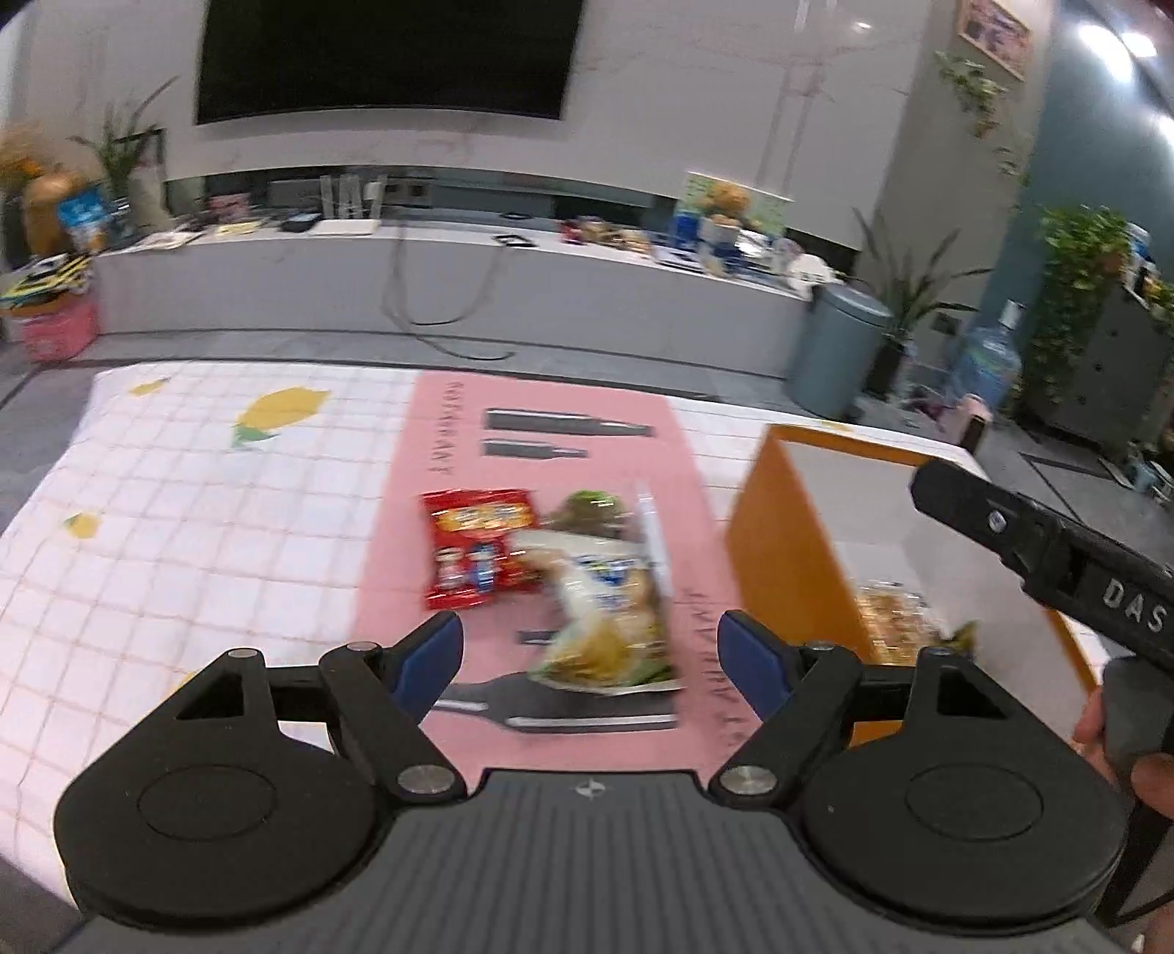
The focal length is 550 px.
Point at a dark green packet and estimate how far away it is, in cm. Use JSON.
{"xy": [591, 511], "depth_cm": 39.2}
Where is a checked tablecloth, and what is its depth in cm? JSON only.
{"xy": [184, 529], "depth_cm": 34.8}
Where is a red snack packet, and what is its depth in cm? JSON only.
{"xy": [475, 547], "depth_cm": 36.8}
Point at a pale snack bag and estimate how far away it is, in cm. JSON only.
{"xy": [610, 613], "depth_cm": 31.8}
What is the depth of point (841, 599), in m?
0.272
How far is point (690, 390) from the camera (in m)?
1.581
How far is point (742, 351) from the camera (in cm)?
167.7
